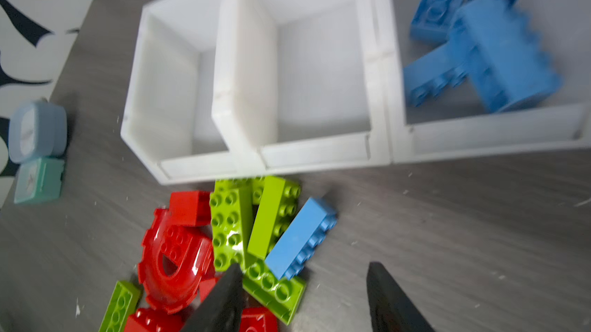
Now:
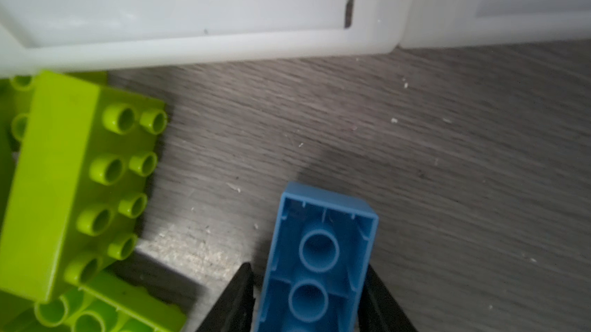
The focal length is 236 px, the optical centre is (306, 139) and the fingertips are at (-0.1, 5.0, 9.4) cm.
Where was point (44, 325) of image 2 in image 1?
[250, 278]
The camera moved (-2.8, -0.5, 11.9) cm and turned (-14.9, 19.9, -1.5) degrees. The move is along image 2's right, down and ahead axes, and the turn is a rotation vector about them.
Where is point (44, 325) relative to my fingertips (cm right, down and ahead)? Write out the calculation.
Match in image 1: (250, 278)
Lens distortion: small
Without the rotation = (250, 278) rotated by (14.9, -19.9, 1.5) degrees = (161, 216)
Disparity in x = 161 - 44 = 117 px
Pixels from centre = 161 - 306 = -145 px
Depth = (focal length * move right - pixels from centre * move ahead) / disparity = (236 * (-2.8) - (-145) * 11.9) / 117 = (-660.8 - (-1725.5)) / 117 = 1064.7 / 117 = 9.1 cm
Right of the camera: about -10.2 cm
Down from the camera: about 6.8 cm
Offset = (right, down, depth) - fingertips = (-10.2, 6.8, 9.1) - (-0.1, 5.0, 9.4) = (-10.1, 1.8, -0.3) cm
Is that point where the fingertips would close? no
